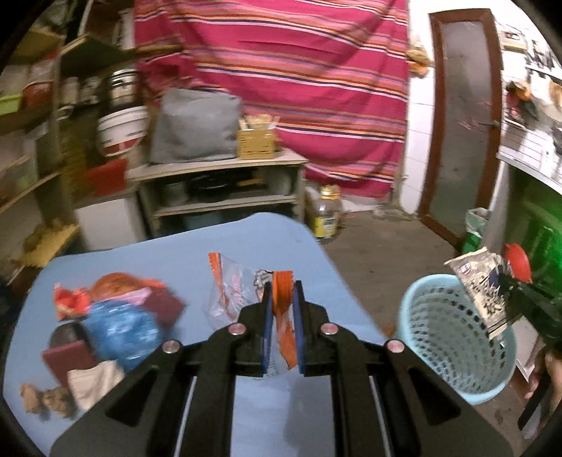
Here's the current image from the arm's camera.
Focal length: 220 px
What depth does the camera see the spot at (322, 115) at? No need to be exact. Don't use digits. One hundred nineteen centimetres.
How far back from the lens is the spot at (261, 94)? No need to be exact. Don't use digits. One hundred five centimetres.
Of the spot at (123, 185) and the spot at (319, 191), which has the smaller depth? The spot at (123, 185).
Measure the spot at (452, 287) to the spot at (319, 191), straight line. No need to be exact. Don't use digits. One hundred fourteen centimetres.
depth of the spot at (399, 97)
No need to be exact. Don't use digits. One hundred nineteen centimetres.
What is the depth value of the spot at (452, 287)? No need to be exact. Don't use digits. Thirty centimetres.
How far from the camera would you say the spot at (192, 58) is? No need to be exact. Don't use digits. Eighty-six centimetres.
